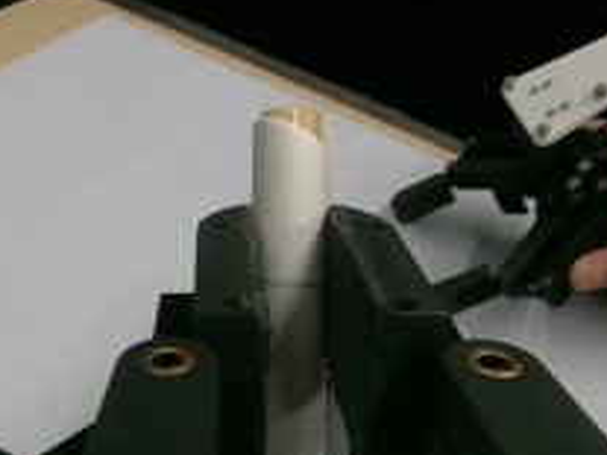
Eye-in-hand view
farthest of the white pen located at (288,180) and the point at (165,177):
point at (165,177)
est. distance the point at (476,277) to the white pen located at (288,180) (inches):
11
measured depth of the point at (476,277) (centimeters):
37
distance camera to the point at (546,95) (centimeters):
34
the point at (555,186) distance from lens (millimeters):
362
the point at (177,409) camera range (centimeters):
6
